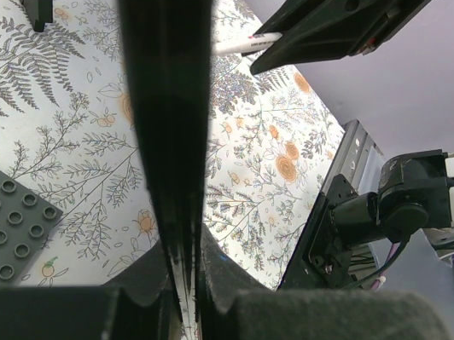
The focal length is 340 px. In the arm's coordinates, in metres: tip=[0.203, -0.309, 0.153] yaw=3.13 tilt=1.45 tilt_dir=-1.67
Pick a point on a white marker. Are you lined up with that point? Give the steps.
White marker: at (254, 43)
Going straight down, the gripper lands at: (83, 290)
Error right in the picture: about 0.040 m
Error up in the picture: about 0.145 m
Picture right, in the arm's axes = (cos(yaw), sin(yaw)) = (cos(3.13), sin(3.13)) = (-1.000, 0.012)
Picture up, in the arm's axes = (-sin(yaw), cos(yaw)) = (-0.012, -1.000)
Move = error right * picture right + error up * picture up = 0.040 * (-1.000, 0.012) + 0.145 * (-0.012, -1.000) = (-0.042, -0.145) m
Target = tip + move = (0.203, -0.309) + (-0.042, -0.145) = (0.161, -0.454) m
Distance to move = sqrt((-0.042)^2 + (-0.145)^2) = 0.151 m
Lined up (within 0.02 m)? 0.151 >= 0.02, so no
